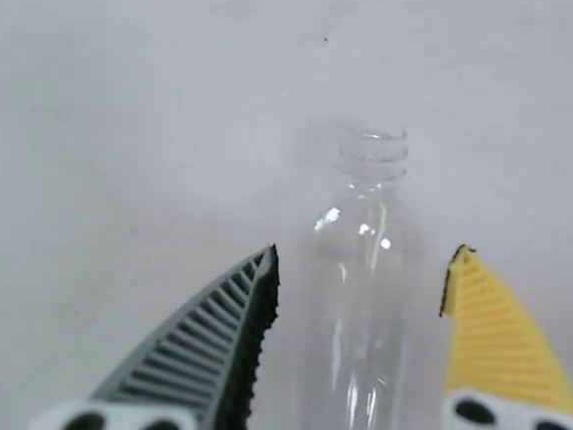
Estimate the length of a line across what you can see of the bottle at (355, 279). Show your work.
Actual size ~ 3.9 cm
Endpoints: (307, 276), (409, 283)
Size in the image = sqrt((409 - 307)**2 + (283 - 276)**2) = 102 px
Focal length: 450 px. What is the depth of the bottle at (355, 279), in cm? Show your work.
Depth = focal length * actual size / size in the image = 450 * 3.9 / 102 = 17.2 cm
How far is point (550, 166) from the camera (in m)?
0.142
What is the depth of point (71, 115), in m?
0.168
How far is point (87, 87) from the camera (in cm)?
16.2
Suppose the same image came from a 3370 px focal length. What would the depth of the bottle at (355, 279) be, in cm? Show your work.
Depth = focal length * actual size / size in the image = 3370 * 3.9 / 102 = 128.9 cm
